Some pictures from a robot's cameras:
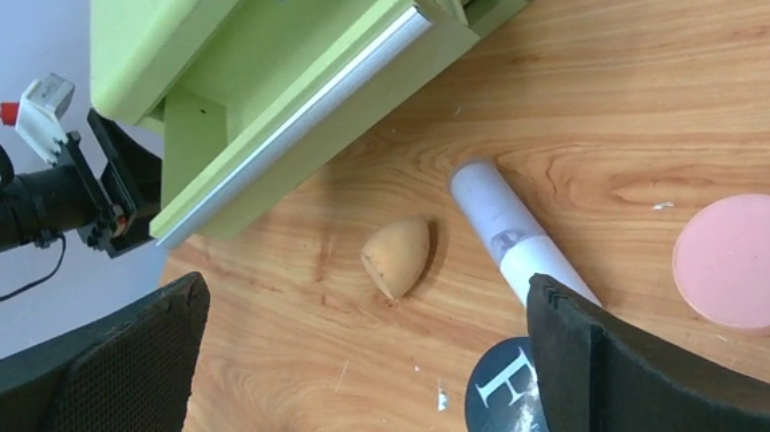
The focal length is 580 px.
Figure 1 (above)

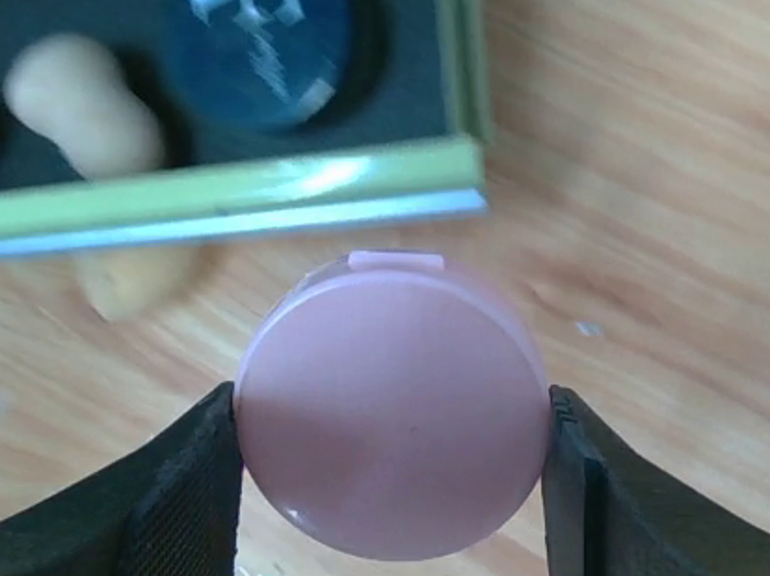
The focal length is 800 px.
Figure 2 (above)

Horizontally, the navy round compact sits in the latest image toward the left.
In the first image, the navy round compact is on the right.
